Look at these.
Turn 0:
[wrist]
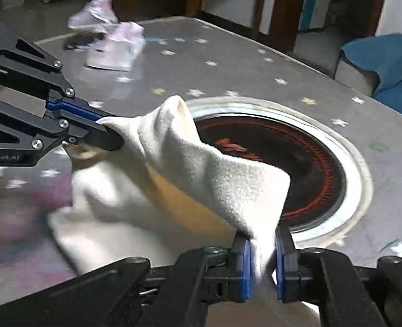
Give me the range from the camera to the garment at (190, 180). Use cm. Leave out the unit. 15.5
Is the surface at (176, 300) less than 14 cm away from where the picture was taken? Yep
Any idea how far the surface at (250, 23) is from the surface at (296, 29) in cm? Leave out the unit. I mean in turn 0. 39.8
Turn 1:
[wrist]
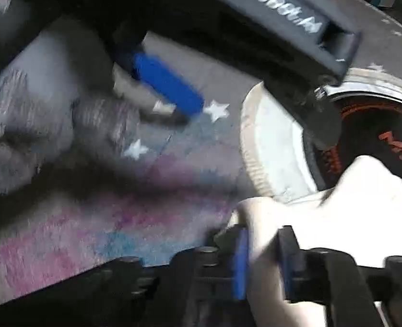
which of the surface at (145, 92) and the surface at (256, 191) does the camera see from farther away surface at (145, 92)
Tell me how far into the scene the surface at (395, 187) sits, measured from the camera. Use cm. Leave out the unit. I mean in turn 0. 40.8
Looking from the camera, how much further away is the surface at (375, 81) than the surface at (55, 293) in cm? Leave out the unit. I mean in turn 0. 124.4
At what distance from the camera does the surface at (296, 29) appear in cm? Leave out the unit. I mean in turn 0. 277.4
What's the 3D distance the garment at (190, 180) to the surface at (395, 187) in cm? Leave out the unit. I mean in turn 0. 35.6
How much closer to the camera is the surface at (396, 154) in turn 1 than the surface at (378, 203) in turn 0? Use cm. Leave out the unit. 10.1
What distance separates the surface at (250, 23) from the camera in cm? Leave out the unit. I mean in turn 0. 275.3
